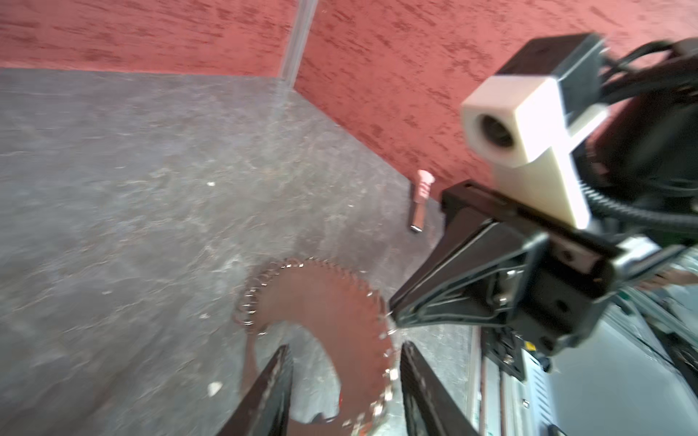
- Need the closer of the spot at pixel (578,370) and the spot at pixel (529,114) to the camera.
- The spot at pixel (529,114).
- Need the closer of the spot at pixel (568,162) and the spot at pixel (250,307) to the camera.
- The spot at pixel (568,162).
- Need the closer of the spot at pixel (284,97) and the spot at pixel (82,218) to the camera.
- The spot at pixel (82,218).
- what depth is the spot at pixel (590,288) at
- 12.3 centimetres.
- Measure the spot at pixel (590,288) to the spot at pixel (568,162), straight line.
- 6.2 centimetres.
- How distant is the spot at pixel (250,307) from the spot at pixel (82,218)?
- 18.2 centimetres.
